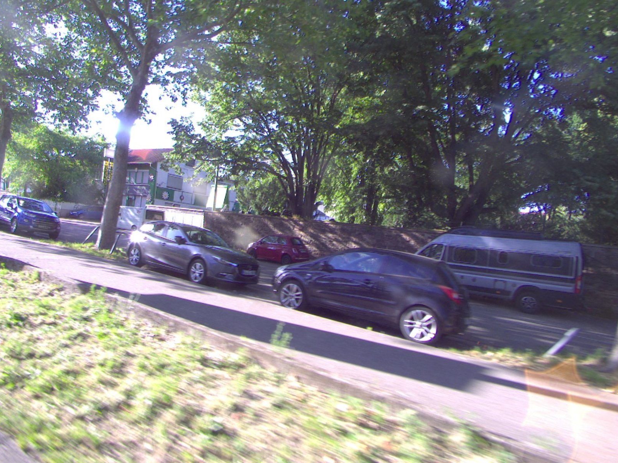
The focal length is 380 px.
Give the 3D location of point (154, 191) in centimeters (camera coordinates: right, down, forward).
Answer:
(-1686, -415, 4077)

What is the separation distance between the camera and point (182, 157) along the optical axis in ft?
72.4

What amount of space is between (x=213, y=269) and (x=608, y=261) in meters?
14.2

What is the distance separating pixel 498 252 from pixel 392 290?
30.1ft

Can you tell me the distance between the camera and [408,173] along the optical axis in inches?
791

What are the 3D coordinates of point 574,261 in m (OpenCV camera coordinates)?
(8.59, 0.94, 12.83)

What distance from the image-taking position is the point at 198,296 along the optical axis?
6790 mm

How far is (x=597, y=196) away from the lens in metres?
15.8

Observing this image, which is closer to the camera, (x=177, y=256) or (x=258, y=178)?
(x=177, y=256)

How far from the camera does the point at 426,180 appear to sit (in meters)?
19.6

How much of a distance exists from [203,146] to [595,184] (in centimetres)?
1855

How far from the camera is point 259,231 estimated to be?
2339 centimetres

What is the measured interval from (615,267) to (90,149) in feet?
158

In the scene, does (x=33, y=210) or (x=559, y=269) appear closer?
(x=559, y=269)

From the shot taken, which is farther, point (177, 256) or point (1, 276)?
point (177, 256)

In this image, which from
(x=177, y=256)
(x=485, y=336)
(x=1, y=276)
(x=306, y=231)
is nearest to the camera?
(x=1, y=276)

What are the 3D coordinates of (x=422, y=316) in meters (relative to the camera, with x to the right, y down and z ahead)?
(1.88, 1.36, 6.40)

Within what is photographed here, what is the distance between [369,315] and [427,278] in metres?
1.19

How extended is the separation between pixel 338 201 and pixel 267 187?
11.8 m

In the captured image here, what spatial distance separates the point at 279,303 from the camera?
834 cm

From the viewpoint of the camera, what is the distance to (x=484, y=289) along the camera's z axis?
46.5ft

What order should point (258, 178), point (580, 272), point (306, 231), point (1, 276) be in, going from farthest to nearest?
1. point (258, 178)
2. point (306, 231)
3. point (580, 272)
4. point (1, 276)

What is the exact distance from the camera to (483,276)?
14.2m
